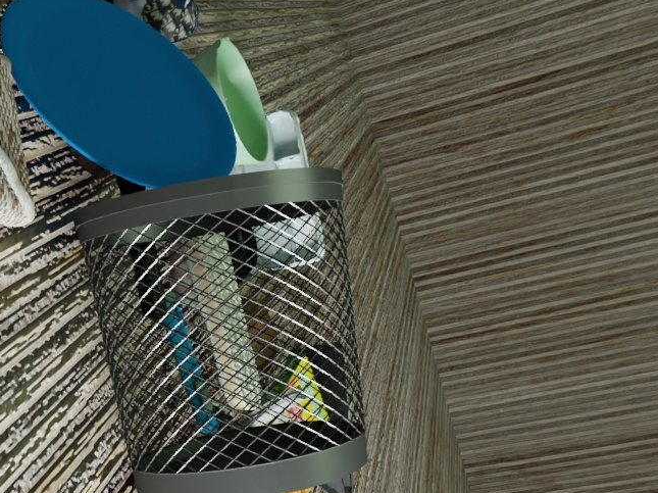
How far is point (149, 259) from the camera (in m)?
0.88
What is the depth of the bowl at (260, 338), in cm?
116.3
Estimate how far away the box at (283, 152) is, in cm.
119.8
